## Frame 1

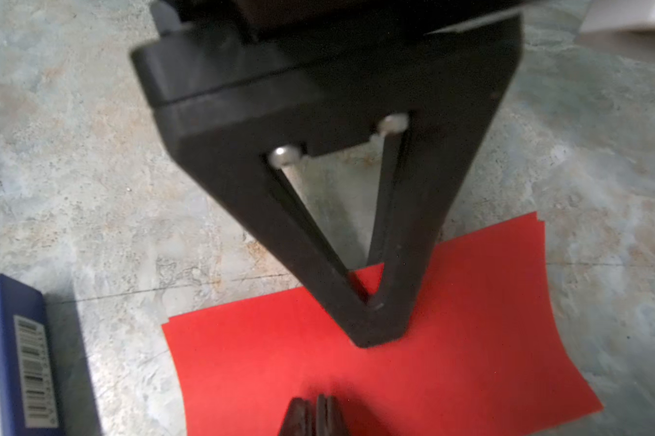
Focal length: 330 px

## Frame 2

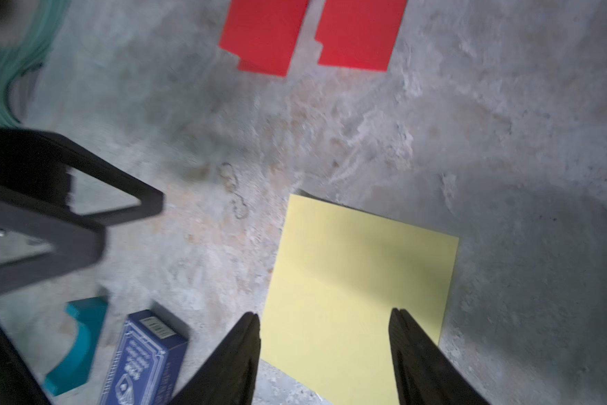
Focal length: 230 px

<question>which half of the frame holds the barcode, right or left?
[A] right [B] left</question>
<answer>B</answer>
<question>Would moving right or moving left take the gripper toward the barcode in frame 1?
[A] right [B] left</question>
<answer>B</answer>
